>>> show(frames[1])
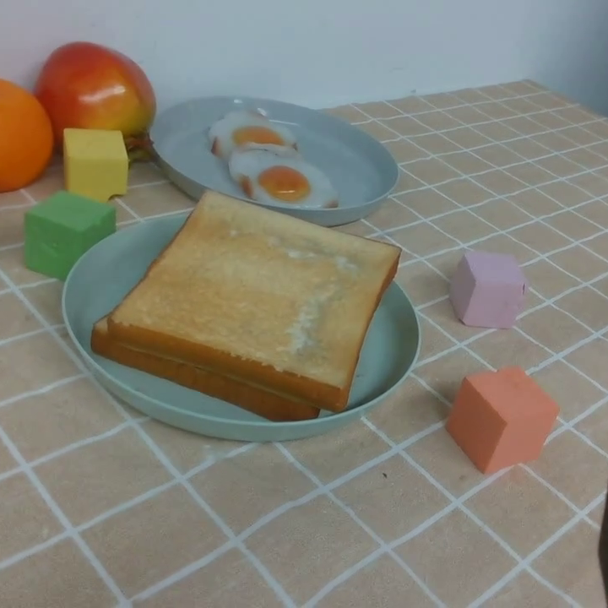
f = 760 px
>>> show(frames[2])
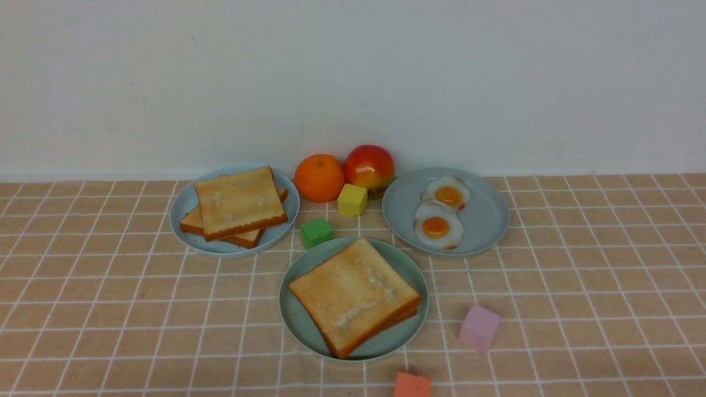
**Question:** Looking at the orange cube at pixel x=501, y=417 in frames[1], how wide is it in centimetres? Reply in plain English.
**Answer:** For the orange cube at pixel x=501, y=417 in frames[1], the width is 5.4cm.

